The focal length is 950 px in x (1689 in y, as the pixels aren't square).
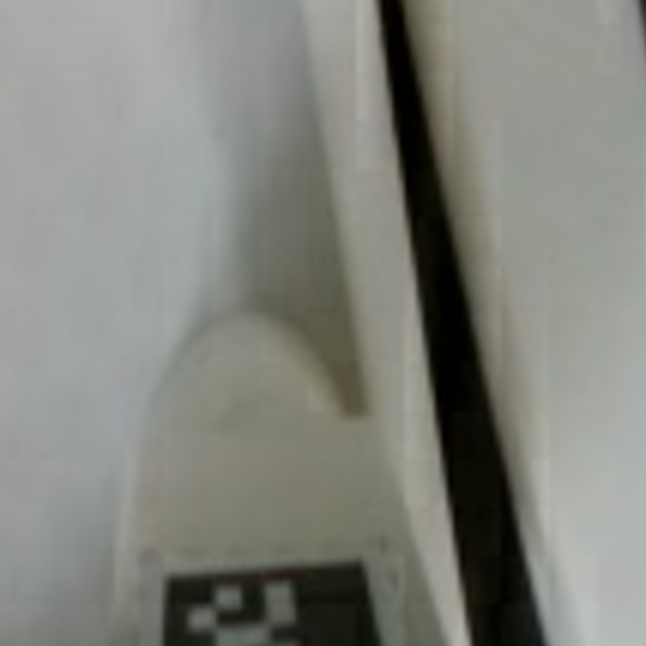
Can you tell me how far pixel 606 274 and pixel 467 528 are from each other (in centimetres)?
4.1

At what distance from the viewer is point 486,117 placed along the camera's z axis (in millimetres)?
115

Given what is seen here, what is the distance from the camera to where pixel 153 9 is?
5.32 inches

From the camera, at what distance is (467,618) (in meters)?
0.16

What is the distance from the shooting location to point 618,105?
0.12 meters

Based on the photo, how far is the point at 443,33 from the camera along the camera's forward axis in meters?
0.11

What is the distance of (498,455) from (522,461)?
2.9cm

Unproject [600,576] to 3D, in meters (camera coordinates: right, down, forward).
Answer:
(0.035, 0.018, 0.126)

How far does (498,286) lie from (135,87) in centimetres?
5.4

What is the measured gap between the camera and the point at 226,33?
0.449 ft

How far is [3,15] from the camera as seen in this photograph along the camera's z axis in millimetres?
133

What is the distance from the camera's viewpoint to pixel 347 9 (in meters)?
0.12

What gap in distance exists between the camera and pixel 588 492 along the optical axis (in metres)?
0.12

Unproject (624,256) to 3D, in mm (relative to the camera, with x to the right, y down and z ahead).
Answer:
(36, -4, 119)

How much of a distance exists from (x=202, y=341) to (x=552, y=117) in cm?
4.6

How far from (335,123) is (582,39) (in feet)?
0.10

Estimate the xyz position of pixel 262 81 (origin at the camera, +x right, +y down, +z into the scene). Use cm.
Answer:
(-0.9, -1.9, 13.5)
